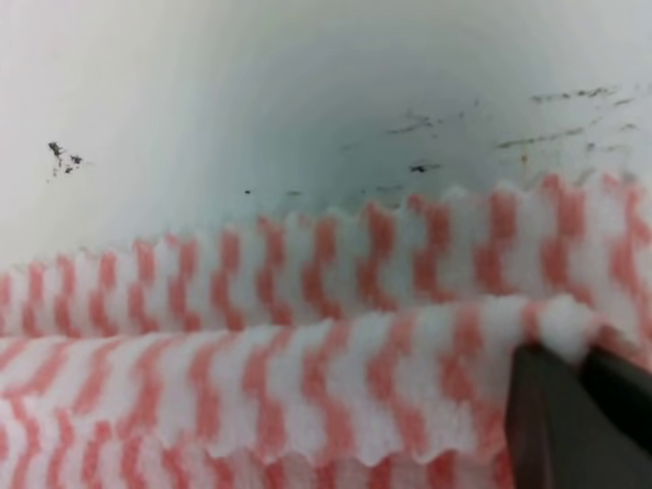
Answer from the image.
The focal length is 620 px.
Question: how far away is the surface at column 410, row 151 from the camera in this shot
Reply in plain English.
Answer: The surface at column 410, row 151 lies at roughly 6.2 inches from the camera.

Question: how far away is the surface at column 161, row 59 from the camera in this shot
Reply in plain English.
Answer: The surface at column 161, row 59 lies at roughly 7.6 inches from the camera.

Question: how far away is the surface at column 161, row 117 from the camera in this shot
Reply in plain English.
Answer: The surface at column 161, row 117 lies at roughly 7.5 inches from the camera.

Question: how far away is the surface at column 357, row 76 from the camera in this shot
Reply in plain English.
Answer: The surface at column 357, row 76 lies at roughly 6.5 inches from the camera.

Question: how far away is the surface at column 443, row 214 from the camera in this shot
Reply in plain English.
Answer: The surface at column 443, row 214 lies at roughly 5.9 inches from the camera.

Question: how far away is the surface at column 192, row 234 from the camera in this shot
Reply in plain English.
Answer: The surface at column 192, row 234 lies at roughly 7.1 inches from the camera.

